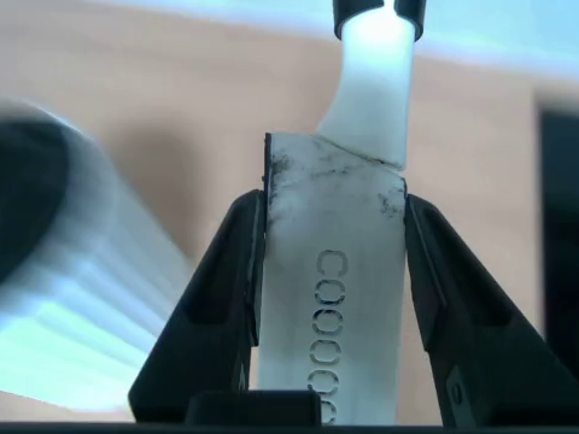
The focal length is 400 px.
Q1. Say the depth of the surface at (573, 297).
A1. Approximately 15.2 inches

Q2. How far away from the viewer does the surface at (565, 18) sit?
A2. Approximately 16.9 inches

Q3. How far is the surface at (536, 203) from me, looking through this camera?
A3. Approximately 17.6 inches

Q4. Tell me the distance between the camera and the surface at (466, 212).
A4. Approximately 17.6 inches

